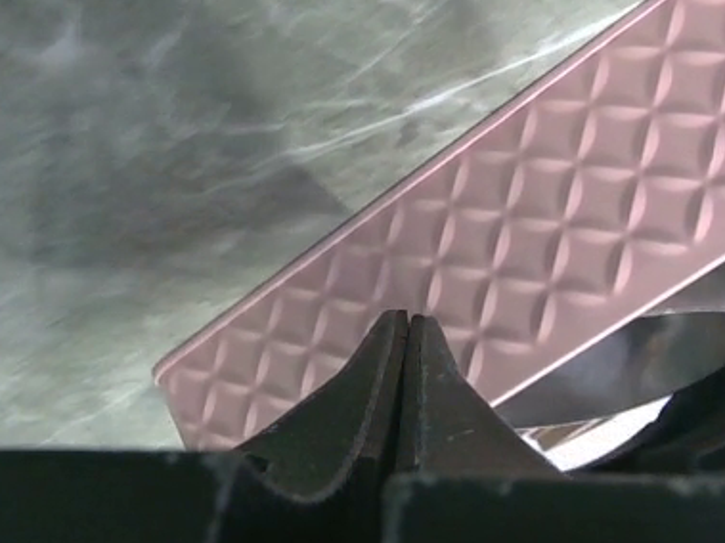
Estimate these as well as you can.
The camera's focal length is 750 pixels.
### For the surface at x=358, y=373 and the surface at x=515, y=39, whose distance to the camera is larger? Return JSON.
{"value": "surface at x=515, y=39"}

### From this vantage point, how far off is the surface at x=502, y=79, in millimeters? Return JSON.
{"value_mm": 142}

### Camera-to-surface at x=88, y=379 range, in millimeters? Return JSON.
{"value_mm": 178}

